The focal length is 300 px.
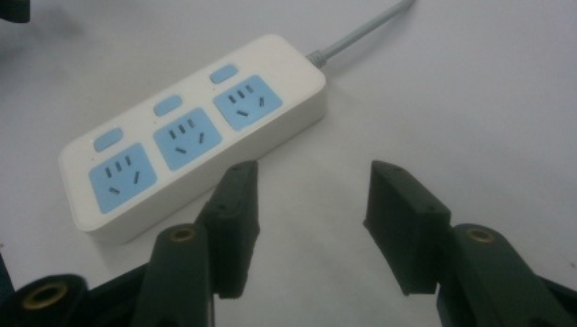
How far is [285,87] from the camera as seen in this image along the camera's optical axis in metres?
0.187

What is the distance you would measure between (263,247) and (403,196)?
0.109 meters

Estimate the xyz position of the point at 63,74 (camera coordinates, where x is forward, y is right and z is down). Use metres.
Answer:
(0.267, -0.205, -0.081)

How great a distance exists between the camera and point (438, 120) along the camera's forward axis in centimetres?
19.6

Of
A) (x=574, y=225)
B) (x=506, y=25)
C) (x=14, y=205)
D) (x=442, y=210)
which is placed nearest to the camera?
(x=442, y=210)

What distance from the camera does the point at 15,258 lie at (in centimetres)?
18.5

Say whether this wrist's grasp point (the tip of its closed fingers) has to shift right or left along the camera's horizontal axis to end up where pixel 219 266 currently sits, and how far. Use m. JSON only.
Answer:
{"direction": "left", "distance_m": 0.026}

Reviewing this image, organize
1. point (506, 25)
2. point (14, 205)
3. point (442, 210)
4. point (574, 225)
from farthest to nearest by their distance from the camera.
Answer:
point (506, 25), point (14, 205), point (574, 225), point (442, 210)

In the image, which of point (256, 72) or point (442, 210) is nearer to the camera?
point (442, 210)

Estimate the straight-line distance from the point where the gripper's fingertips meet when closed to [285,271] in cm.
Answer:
7.3

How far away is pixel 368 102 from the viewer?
21.0 centimetres

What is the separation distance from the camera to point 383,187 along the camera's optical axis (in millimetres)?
89

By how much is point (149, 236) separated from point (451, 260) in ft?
0.553

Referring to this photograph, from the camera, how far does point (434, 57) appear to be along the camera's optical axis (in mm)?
223

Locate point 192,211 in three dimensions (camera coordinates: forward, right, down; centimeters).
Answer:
(18.5, -6.0, 3.0)

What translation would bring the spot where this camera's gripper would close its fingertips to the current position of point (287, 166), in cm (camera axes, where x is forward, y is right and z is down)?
(8.0, -0.9, -0.4)

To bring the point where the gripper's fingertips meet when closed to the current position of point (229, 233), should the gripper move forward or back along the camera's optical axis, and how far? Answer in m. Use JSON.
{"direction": "back", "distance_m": 0.041}

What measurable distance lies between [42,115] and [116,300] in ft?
0.844

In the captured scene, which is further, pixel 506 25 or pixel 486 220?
pixel 506 25

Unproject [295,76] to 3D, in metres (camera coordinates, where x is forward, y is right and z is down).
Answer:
(0.190, 0.005, -0.055)

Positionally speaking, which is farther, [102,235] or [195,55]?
[195,55]

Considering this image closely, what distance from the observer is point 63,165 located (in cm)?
17.9

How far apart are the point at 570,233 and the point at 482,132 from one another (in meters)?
0.070

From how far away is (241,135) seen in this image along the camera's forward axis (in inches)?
6.78

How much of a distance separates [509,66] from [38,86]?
1.266ft

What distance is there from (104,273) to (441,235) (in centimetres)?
18.4

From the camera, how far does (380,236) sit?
0.090 m
